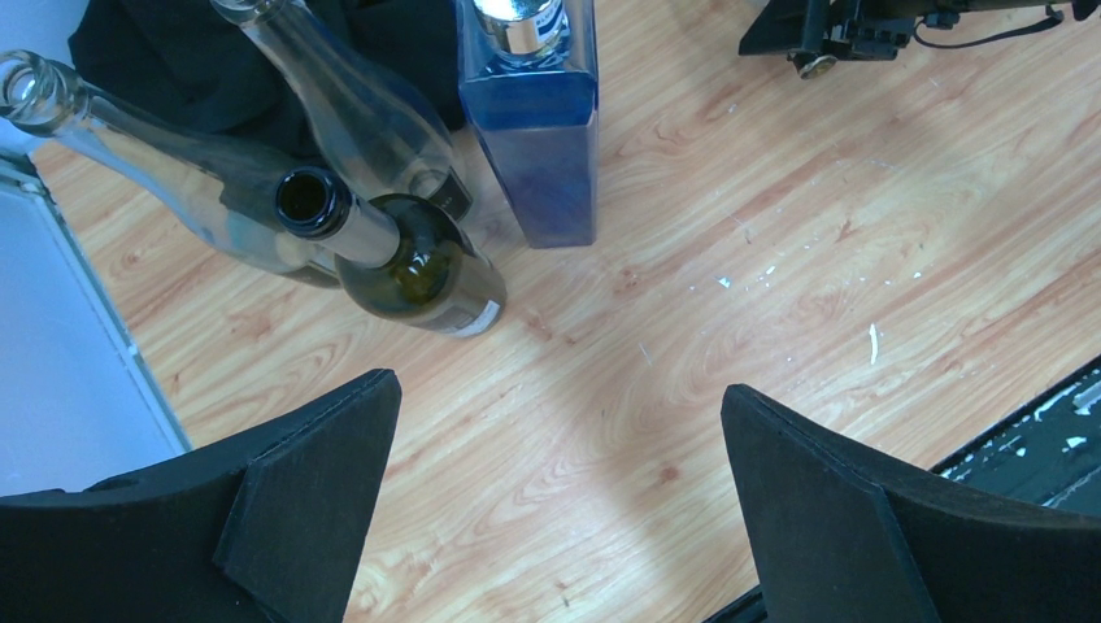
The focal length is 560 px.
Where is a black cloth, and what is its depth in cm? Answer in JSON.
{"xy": [159, 51], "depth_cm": 43.8}
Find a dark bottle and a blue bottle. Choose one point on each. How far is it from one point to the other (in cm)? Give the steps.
Dark bottle: at (418, 278), depth ≈ 30.5 cm
Blue bottle: at (525, 38), depth ≈ 21.2 cm
Gap in the image plane ≈ 10.6 cm
Depth gap = 30.5 - 21.2 = 9.3 cm
Total distance = √(gap in the image plane² + depth gap²) = √(10.6² + 9.3²) = 14.1 cm
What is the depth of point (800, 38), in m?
0.403
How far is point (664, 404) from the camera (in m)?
0.486
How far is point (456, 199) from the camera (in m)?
0.447
